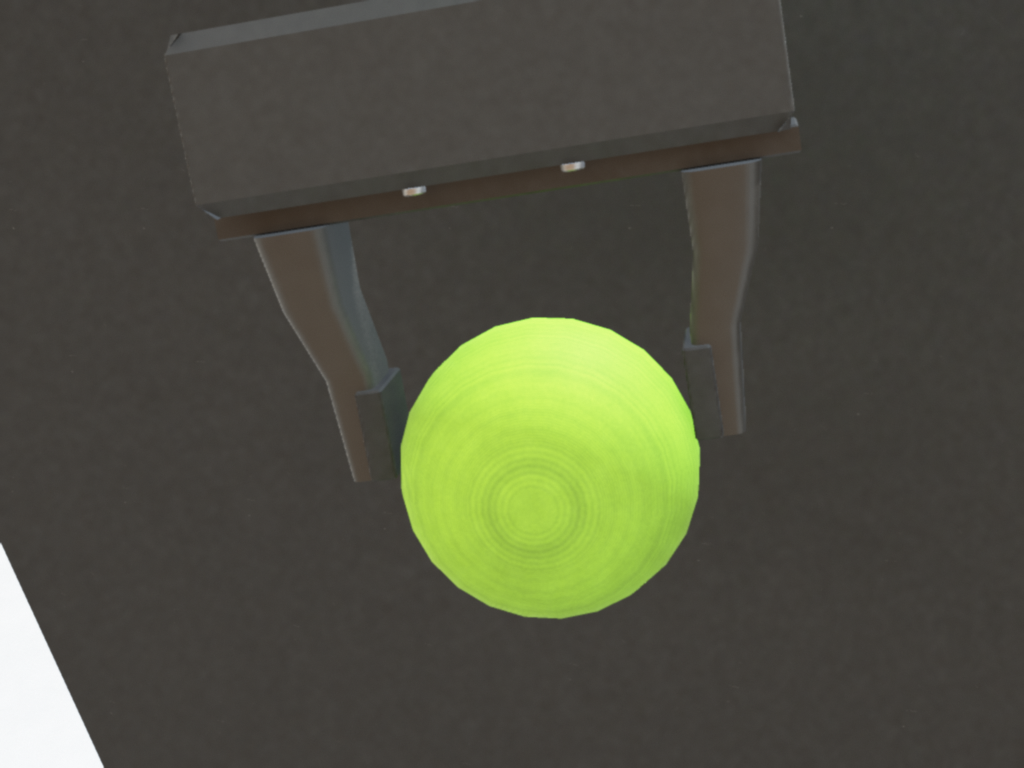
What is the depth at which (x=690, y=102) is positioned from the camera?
1.105ft

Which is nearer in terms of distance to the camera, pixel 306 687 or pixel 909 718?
pixel 909 718

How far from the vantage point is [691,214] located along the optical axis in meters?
0.352

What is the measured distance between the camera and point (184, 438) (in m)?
0.645

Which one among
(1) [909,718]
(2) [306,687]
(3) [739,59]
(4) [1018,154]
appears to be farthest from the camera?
(2) [306,687]

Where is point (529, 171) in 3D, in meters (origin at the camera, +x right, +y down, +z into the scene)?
(0.004, -0.045, 0.357)

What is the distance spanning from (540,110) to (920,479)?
0.721 ft

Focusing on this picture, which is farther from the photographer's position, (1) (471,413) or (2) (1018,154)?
(2) (1018,154)

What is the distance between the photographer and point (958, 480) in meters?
0.501

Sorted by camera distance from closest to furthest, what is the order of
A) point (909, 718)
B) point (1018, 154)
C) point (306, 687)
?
point (1018, 154) → point (909, 718) → point (306, 687)

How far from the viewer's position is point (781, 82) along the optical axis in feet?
1.094

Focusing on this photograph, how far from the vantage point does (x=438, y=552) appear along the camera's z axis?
362 mm

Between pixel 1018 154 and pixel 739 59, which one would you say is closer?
pixel 739 59

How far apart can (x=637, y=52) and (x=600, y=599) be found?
4.55 inches

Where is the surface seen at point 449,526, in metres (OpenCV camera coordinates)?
(-0.013, 0.030, 0.354)

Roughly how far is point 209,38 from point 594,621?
31.2 cm

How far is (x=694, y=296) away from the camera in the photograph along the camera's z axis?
35.7cm

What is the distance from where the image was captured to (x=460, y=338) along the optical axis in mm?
556

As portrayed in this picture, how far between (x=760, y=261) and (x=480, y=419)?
0.167 meters

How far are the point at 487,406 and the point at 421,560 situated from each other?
28.3cm

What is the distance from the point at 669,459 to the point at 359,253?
22.6 cm

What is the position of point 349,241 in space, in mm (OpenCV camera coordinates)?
(-37, -32, 381)

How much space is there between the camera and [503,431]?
0.346 meters
